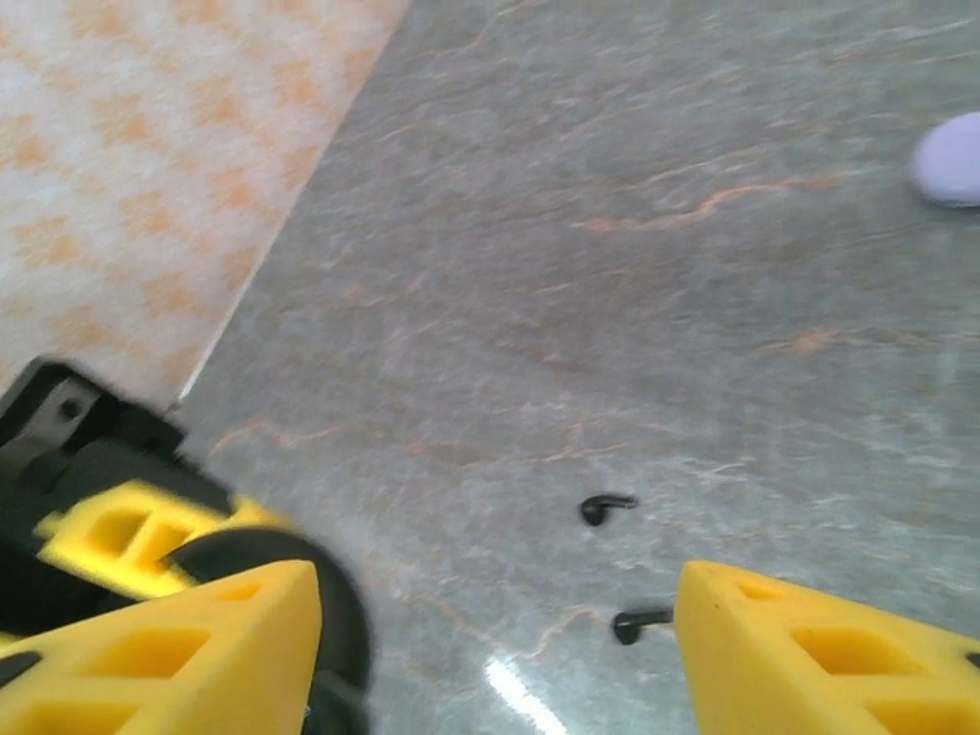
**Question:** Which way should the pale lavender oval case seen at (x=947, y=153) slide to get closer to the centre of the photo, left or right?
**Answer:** left

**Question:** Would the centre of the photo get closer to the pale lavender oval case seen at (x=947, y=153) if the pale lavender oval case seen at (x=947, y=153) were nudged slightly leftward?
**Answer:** yes

